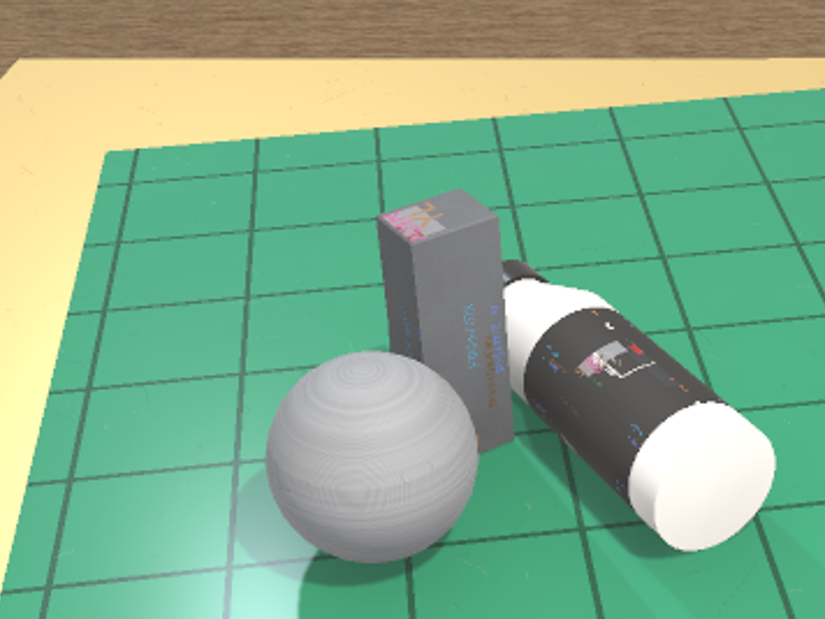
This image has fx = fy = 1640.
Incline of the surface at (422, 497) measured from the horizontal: 83°
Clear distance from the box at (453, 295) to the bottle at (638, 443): 0.004 m
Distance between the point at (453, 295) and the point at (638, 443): 0.079 m
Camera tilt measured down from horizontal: 31°
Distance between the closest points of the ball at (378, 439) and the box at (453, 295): 0.005 m
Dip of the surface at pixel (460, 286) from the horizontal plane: 90°
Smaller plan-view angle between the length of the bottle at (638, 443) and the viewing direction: 22°
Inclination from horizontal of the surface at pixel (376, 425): 38°
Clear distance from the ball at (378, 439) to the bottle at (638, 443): 0.034 m
